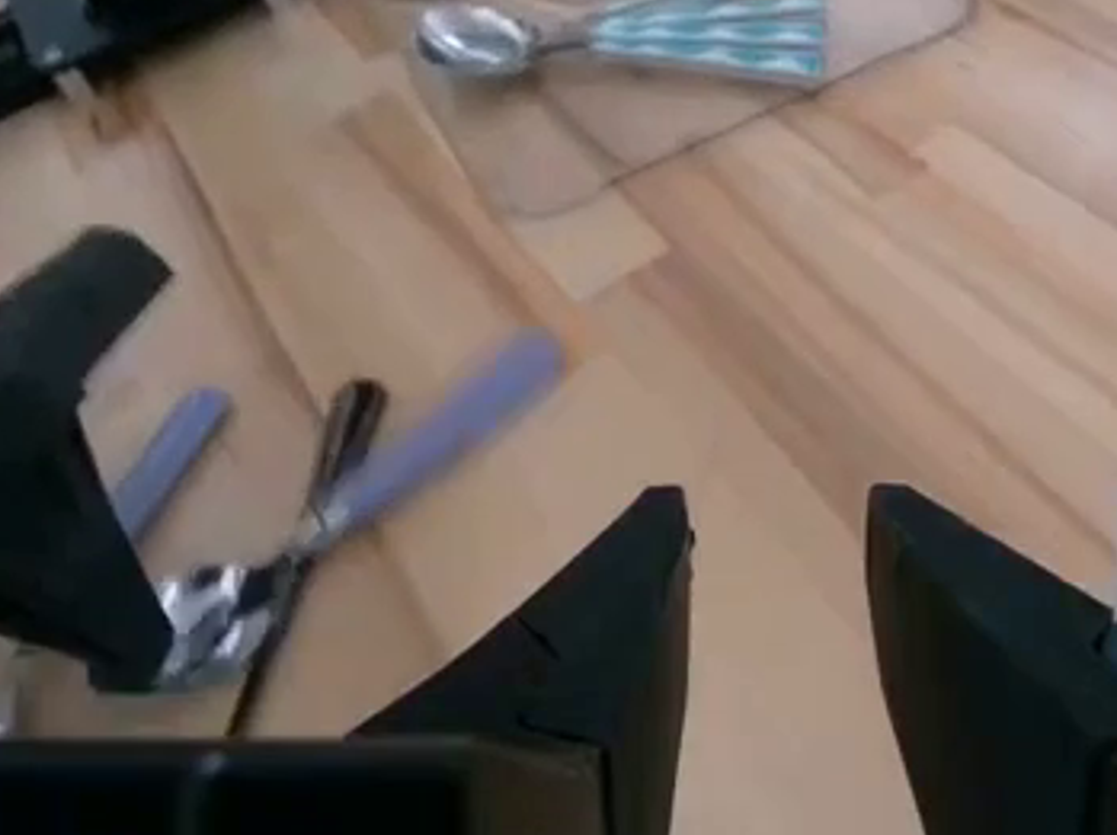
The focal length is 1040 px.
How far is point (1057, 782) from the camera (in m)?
0.066
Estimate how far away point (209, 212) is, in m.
0.441
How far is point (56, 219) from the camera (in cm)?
45.6
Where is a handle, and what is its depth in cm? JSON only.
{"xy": [526, 369], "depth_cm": 35.7}
